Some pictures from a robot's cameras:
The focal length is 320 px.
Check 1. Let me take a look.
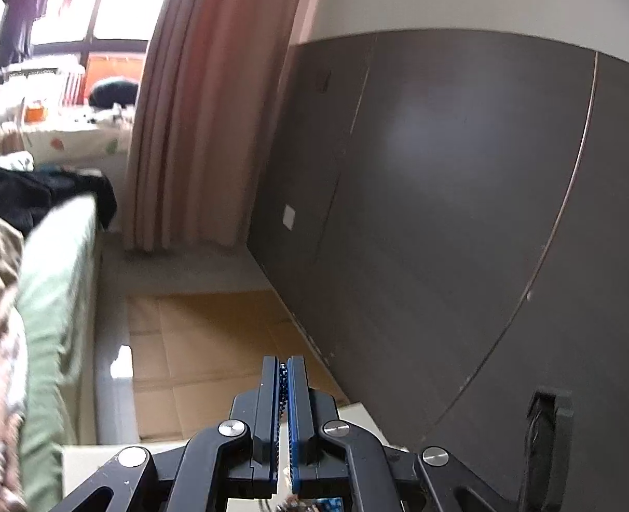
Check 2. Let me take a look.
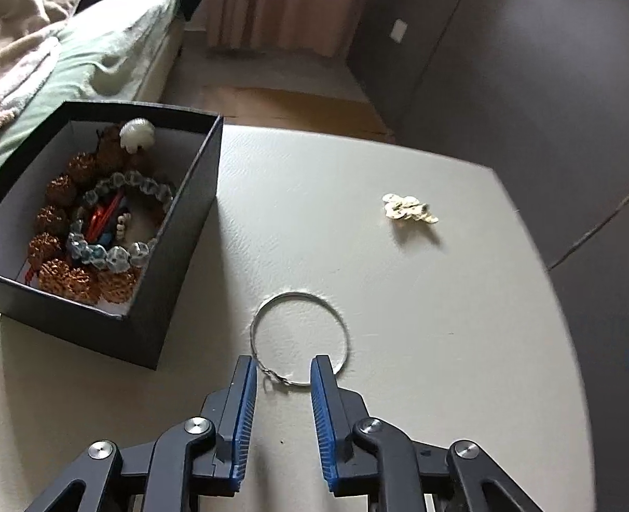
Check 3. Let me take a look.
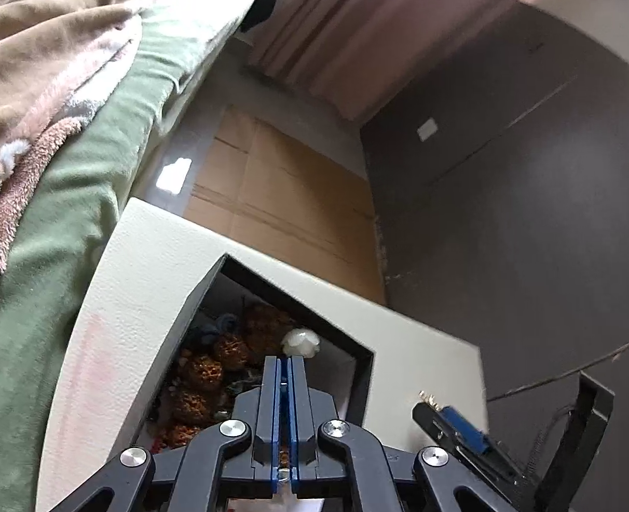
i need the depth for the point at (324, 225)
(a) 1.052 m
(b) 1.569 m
a
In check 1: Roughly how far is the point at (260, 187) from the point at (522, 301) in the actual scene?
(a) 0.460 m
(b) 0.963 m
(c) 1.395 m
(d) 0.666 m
c
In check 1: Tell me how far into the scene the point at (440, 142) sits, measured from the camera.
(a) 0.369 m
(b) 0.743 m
b
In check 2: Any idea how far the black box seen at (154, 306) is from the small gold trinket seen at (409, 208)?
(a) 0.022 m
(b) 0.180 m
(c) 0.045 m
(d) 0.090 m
b
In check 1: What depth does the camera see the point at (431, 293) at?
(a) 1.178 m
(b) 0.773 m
b
